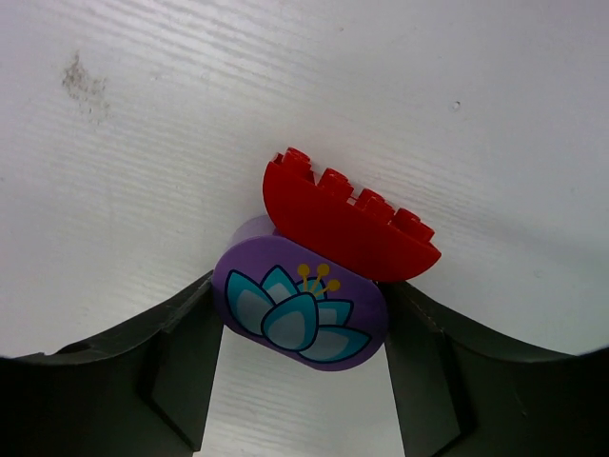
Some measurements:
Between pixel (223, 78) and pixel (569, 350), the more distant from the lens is pixel (569, 350).
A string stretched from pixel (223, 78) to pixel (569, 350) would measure 0.198 metres.
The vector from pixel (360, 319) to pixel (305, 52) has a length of 0.097 metres.
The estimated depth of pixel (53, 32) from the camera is 0.128 metres.
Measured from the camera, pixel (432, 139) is 0.148 metres away.
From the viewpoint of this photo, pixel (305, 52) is 0.136 metres away.
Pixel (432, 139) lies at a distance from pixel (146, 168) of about 0.111 metres.
